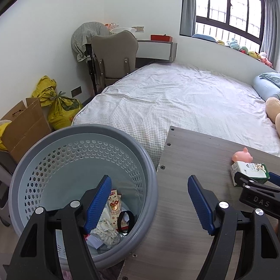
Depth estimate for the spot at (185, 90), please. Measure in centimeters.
approx. 70.1 centimeters
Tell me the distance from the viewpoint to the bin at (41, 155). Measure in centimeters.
approx. 22.6 centimeters
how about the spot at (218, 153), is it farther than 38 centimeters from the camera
no
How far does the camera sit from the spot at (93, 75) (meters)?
approx. 1.294 meters
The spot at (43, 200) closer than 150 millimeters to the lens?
no
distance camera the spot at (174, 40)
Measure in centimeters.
approx. 127.0 centimeters
